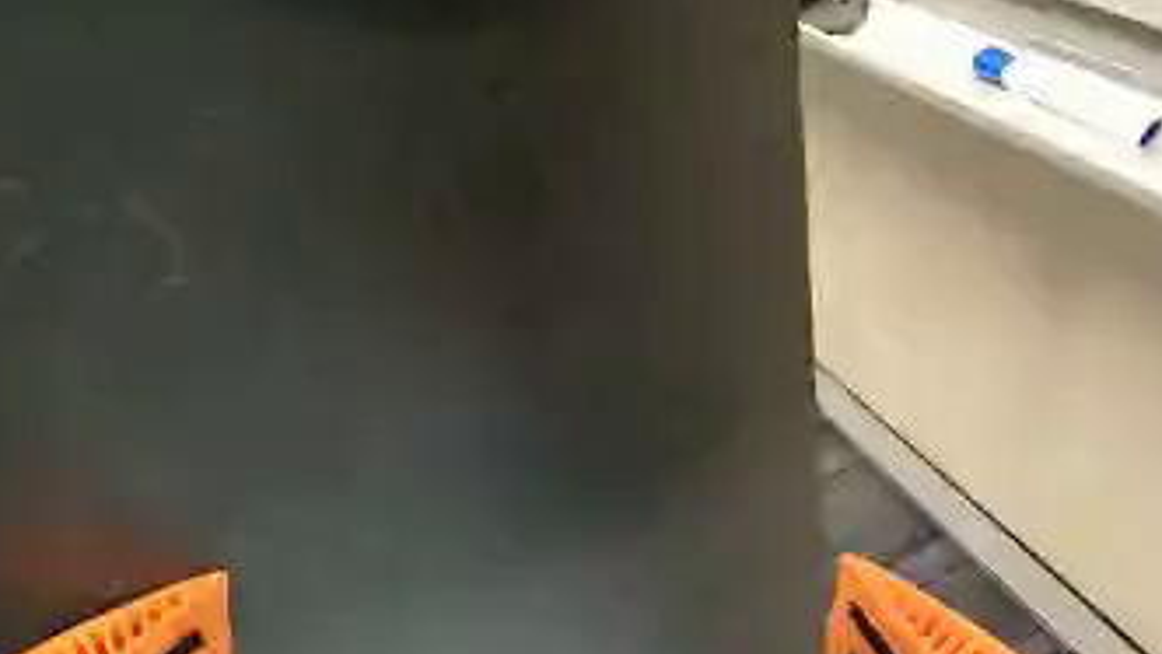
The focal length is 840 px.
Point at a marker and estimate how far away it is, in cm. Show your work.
Pixel: (1072, 92)
Endpoints: (977, 50), (1160, 131)
Size in pixels = sqrt((1160 - 977)**2 + (131 - 50)**2) = 200 px
Physical size ~ 11.8 cm
Depth = focal length * physical size / size in pixels = 840 * 11.8 / 200 = 49.6 cm
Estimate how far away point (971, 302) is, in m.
0.880
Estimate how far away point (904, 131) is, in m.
0.856
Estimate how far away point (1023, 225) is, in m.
0.773
